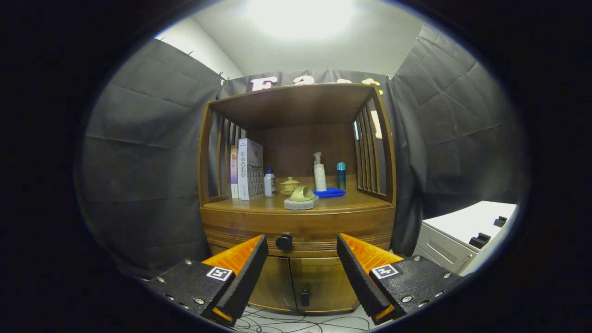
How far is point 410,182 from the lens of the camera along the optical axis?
3.229 feet

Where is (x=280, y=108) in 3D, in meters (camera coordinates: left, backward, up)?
(0.075, -0.508, 0.272)

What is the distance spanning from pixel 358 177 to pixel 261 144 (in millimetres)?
502

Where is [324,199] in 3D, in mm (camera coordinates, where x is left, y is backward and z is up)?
(-78, -484, -100)

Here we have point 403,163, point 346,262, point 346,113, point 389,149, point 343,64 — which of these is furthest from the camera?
point 343,64

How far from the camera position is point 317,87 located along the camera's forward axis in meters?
0.379

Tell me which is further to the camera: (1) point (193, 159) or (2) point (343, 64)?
(2) point (343, 64)

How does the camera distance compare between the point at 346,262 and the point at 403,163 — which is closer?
the point at 346,262

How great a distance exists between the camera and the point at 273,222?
1.137 ft

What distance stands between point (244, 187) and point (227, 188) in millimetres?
90

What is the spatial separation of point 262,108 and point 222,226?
0.470 meters

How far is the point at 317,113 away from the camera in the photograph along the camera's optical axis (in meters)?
0.564

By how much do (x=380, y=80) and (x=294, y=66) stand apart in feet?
5.027

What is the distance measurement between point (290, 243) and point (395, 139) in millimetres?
1350

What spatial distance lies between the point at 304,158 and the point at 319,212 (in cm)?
40.9

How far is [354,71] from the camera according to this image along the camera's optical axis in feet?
4.299

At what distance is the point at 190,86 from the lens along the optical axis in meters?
0.823

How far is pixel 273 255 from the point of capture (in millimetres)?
345

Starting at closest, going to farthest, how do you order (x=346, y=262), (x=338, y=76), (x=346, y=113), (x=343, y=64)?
(x=346, y=262), (x=346, y=113), (x=338, y=76), (x=343, y=64)

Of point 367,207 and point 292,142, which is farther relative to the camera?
point 292,142

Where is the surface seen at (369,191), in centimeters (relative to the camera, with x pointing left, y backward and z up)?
(-24.4, -49.7, -7.5)

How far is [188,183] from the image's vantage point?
2.701ft

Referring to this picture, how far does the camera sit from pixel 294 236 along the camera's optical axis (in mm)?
339
